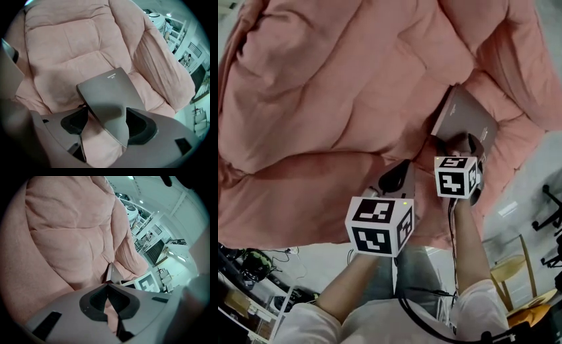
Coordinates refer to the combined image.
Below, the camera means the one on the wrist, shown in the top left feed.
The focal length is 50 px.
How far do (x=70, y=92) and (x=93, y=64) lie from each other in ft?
0.348

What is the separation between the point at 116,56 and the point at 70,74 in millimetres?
168

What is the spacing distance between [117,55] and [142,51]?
0.361 feet

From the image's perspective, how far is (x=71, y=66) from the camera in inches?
4.82

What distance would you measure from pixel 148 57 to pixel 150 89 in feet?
0.432

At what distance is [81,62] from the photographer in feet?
0.450

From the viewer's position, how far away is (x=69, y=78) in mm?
115

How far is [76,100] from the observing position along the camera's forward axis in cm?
11.7

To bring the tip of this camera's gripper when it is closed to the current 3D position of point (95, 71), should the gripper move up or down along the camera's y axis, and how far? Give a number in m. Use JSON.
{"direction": "up", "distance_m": 0.094}

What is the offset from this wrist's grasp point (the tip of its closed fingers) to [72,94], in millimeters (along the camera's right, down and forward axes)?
(-78, -26, 8)

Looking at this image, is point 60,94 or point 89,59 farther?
point 89,59

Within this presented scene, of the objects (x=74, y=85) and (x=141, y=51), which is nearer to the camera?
(x=74, y=85)

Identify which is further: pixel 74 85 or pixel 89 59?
pixel 89 59

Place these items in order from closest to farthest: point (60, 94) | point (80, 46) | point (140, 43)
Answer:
point (60, 94), point (80, 46), point (140, 43)

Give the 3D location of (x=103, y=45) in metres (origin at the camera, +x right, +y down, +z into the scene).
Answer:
(-0.008, -0.135, 0.150)

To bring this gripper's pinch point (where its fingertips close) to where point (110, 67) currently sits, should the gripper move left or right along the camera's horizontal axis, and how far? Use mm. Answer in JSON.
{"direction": "right", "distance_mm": 26}

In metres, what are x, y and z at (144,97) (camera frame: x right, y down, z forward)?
(0.159, 0.055, 0.169)

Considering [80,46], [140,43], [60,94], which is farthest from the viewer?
[140,43]

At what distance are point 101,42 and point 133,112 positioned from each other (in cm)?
20.9

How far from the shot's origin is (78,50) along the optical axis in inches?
4.81

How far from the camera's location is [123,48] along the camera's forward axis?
172 mm

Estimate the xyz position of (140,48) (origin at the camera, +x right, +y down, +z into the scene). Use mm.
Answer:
(146, -152, 160)

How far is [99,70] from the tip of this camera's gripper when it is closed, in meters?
0.109

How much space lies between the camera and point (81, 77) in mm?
133

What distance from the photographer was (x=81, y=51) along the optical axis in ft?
0.423

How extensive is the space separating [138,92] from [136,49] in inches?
7.32

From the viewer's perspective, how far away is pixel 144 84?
0.594 ft
